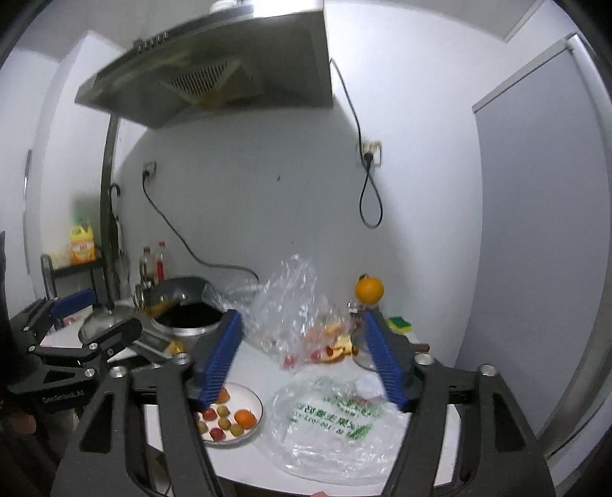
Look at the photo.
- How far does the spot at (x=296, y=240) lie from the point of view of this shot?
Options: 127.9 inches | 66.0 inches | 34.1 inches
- 34.1 inches
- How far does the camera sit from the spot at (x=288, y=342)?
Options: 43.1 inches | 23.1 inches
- 23.1 inches
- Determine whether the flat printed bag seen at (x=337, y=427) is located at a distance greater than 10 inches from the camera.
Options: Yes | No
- Yes
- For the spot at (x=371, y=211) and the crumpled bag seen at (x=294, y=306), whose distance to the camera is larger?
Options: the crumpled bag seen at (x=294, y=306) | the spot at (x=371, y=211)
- the spot at (x=371, y=211)
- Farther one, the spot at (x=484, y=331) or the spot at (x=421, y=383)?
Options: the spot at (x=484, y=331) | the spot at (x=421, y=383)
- the spot at (x=484, y=331)
